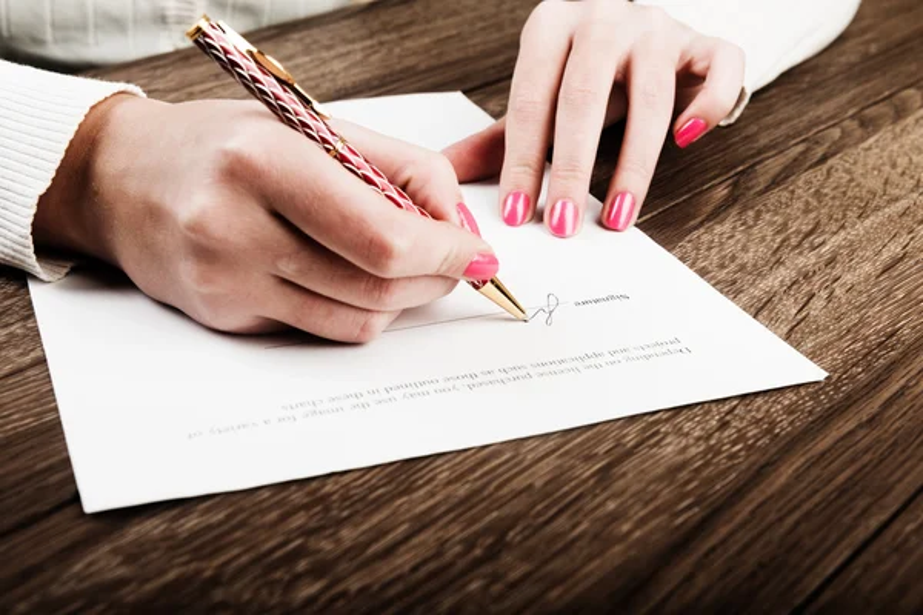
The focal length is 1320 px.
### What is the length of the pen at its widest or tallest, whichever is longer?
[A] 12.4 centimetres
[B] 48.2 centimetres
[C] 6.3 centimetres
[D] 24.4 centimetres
A

